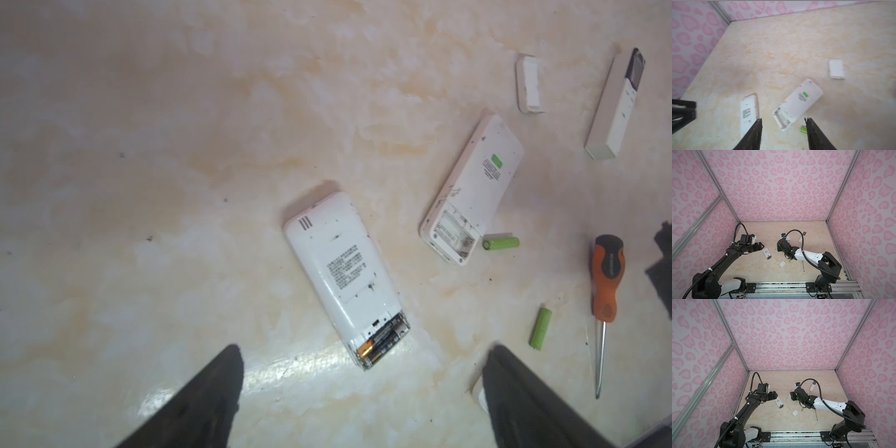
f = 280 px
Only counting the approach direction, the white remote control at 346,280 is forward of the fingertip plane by 9.8 centimeters.
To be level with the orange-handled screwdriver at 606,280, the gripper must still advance 20.2 centimeters.
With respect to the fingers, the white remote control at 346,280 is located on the left.
